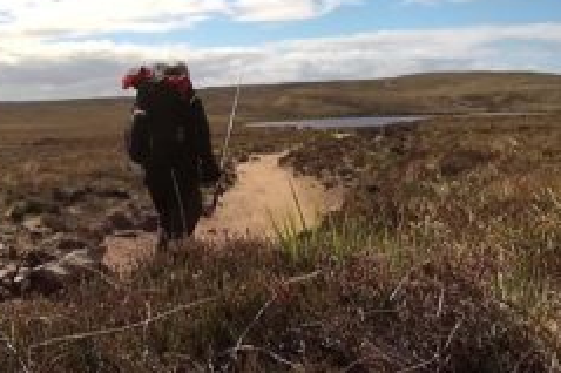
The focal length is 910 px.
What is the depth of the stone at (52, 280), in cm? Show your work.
Endpoints: (26, 277), (73, 277)
True size ≈ 37.9 cm
Size in the image = 73 − 26 = 47 px
Depth = focal length × true size / size in the image = 910 × 37.9 / 47 = 733.8 cm
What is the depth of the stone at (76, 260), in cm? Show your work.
Endpoints: (57, 262), (98, 260)
True size ≈ 35.1 cm
Size in the image = √((98 − 57)² + (262 − 260)²) = 41 px
Depth = focal length × true size / size in the image = 910 × 35.1 / 41 = 779.0 cm
